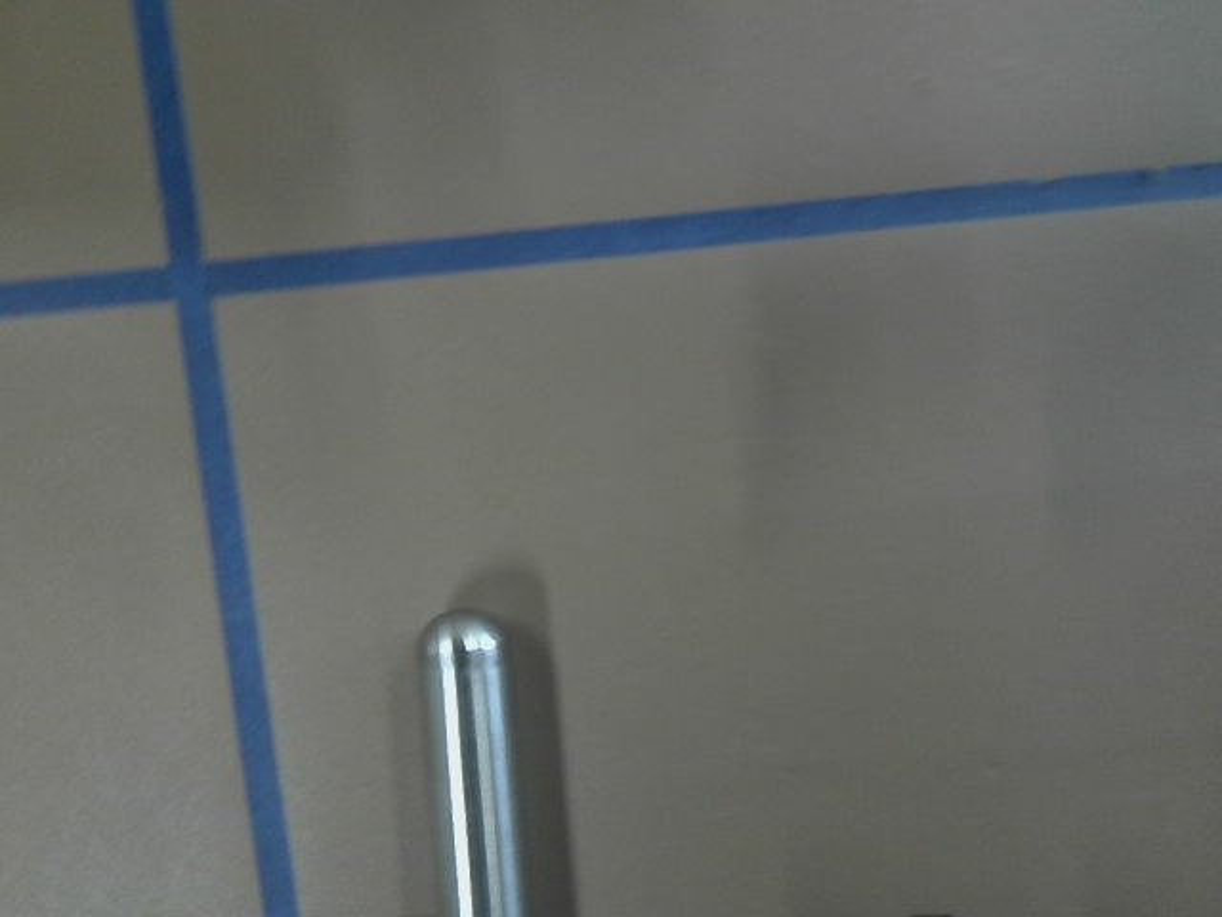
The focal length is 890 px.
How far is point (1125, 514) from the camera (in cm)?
25.0
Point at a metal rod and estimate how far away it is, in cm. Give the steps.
Position in the image: (464, 650)
Opposite edges: (434, 768), (512, 762)
Apparent span = √((512 - 434)² + (768 - 762)²) = 78 px
Physical span ≈ 2.1 cm
Distance = focal length × physical span / apparent span = 890 × 2.1 / 78 = 24.0 cm
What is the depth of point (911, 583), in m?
0.250
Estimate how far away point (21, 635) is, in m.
0.246
